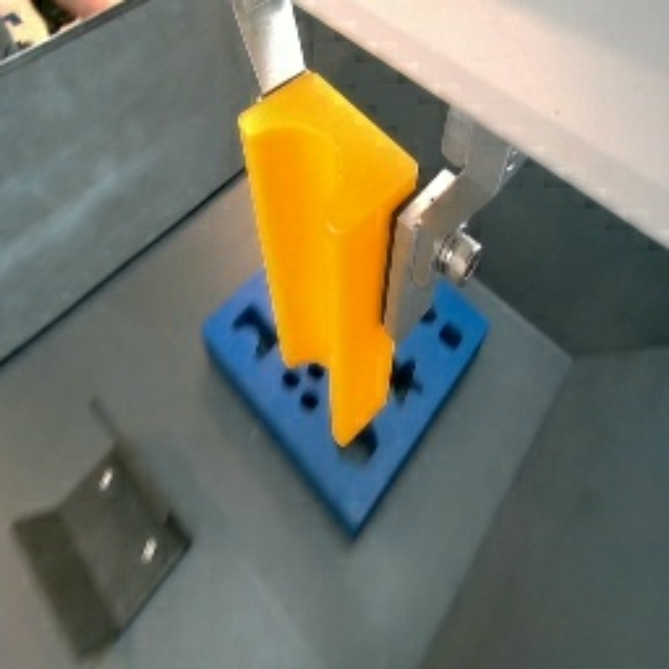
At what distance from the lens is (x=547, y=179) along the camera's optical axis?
0.444 meters

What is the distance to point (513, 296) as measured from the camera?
515 millimetres

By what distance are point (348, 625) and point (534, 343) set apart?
0.331 metres

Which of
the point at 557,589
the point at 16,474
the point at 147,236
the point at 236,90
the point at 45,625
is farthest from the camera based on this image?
the point at 236,90

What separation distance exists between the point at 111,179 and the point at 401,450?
0.446m

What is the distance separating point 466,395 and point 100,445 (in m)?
0.408

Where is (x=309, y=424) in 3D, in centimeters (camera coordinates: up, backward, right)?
(-6.6, -39.7, -1.7)

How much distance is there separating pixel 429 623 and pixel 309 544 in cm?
12.3

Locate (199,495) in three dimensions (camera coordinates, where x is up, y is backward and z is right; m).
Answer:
(-0.124, -0.417, -0.130)

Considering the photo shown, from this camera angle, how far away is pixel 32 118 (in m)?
0.487

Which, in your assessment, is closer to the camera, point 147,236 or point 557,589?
point 557,589

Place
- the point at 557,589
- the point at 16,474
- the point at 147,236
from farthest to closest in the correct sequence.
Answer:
the point at 147,236 > the point at 16,474 > the point at 557,589

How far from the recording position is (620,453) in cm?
36.9

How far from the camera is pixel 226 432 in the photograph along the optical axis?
446 millimetres

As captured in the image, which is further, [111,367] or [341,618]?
[111,367]

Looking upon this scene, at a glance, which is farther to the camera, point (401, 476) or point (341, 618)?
point (401, 476)

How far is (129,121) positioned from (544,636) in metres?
0.622

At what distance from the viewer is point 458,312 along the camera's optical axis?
457 mm

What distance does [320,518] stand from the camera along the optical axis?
1.341ft

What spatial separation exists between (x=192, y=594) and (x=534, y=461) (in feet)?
1.167

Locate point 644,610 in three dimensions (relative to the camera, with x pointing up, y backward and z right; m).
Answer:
(-0.144, -0.281, 0.220)

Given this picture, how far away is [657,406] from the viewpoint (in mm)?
379

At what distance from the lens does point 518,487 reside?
0.414 metres
